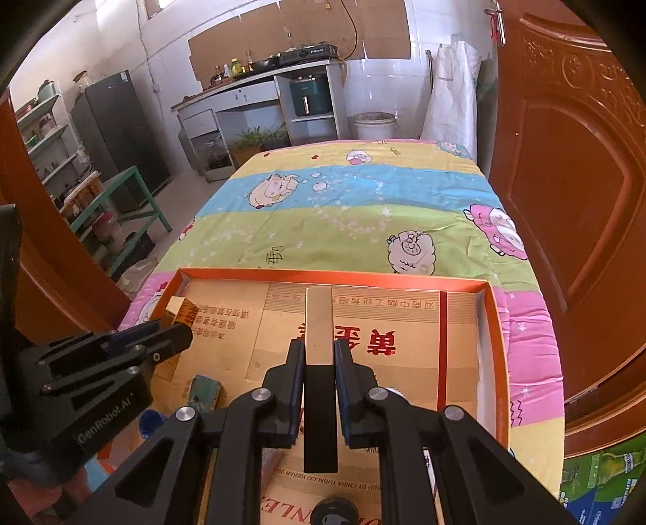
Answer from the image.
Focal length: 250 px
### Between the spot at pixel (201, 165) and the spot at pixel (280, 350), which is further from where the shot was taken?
The spot at pixel (201, 165)

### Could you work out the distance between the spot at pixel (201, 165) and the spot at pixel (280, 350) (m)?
2.09 m

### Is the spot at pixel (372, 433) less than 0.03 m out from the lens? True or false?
False

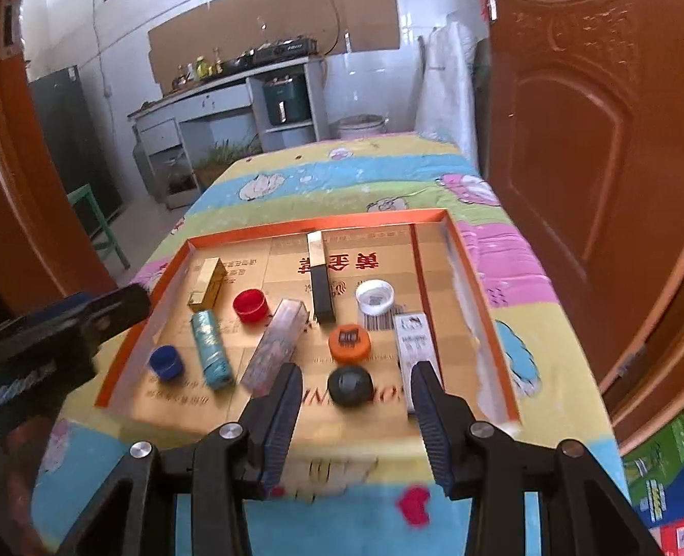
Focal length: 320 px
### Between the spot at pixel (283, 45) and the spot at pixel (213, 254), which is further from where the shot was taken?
The spot at pixel (283, 45)

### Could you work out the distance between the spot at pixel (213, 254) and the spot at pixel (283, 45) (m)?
1.47 m

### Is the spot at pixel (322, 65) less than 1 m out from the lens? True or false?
False

